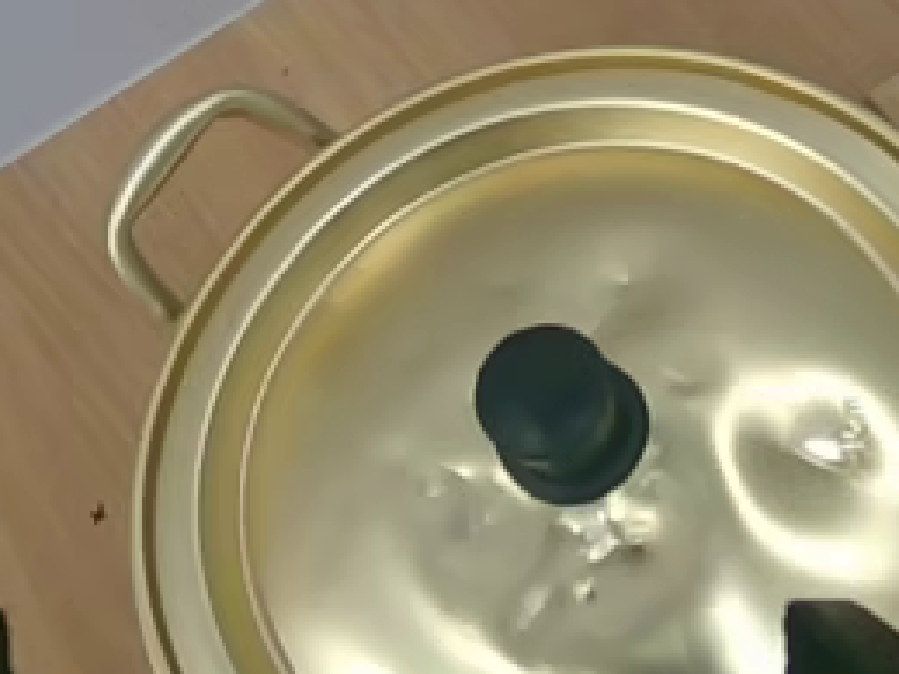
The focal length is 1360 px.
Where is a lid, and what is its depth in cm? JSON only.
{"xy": [761, 436], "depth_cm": 23.7}
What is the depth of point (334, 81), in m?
0.383
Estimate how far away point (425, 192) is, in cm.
27.6
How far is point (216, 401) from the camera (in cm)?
26.4
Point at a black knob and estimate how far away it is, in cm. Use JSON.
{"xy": [560, 408], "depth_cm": 22.0}
